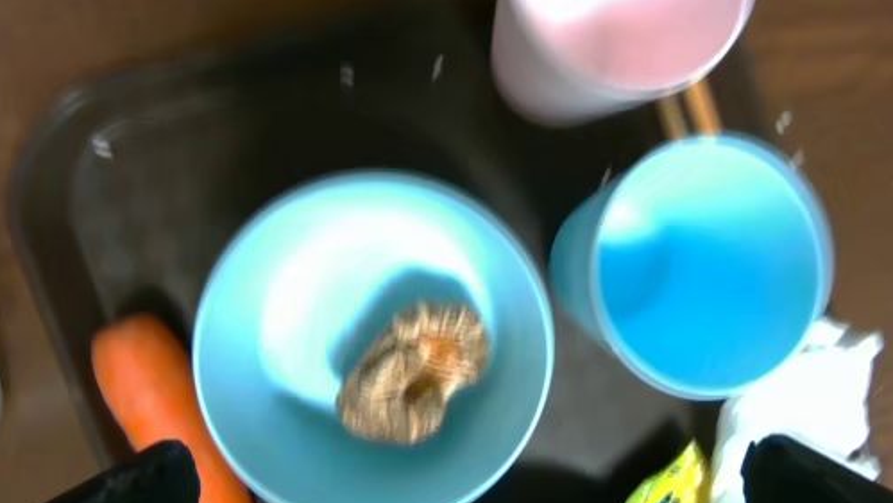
proximity winner the light-blue cup located at (x=693, y=260) vs the pink cup located at (x=621, y=9) ... the pink cup
the light-blue cup located at (x=693, y=260) breadth ... 79 mm
